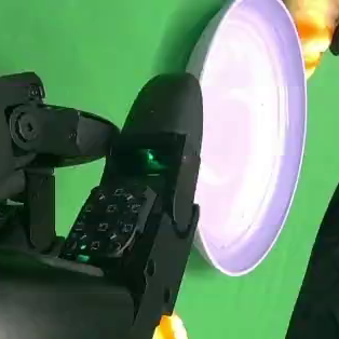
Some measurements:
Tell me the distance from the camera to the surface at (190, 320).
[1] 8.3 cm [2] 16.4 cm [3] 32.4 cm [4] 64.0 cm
[3] 32.4 cm
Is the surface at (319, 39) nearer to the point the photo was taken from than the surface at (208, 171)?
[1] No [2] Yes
[1] No
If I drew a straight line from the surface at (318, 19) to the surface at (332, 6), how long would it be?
1.5 cm
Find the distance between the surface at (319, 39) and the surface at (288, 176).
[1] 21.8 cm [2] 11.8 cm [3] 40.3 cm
[2] 11.8 cm
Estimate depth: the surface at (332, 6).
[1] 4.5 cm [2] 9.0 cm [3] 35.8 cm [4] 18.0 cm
[3] 35.8 cm
